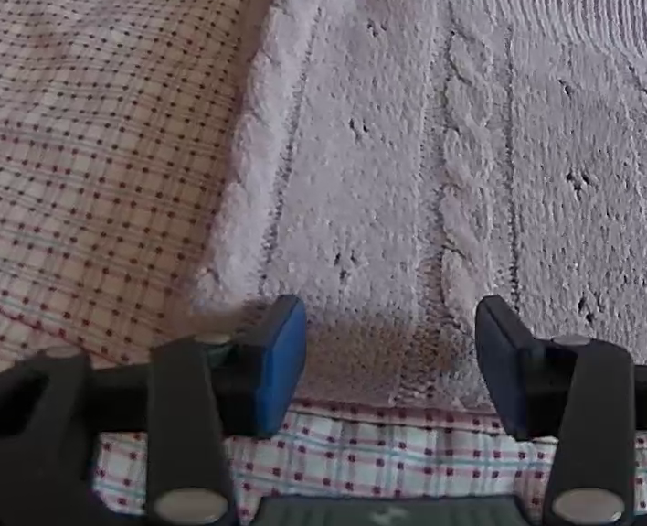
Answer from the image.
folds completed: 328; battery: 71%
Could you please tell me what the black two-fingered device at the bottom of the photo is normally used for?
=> It is normally used for gripping and picking up objects.
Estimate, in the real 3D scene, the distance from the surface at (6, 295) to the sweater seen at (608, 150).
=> I'd say 8.5 inches.
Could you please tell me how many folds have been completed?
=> So far, 328 folds have been completed.
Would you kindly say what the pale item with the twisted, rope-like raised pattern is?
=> It is a cable-knit piece of fabric that looks like a sweater.
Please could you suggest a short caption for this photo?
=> Gripper above pale knitwear on checked fabric
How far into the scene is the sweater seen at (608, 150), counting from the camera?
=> It's about 9.5 inches away.
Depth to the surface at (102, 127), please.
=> About 8.9 inches from the camera.
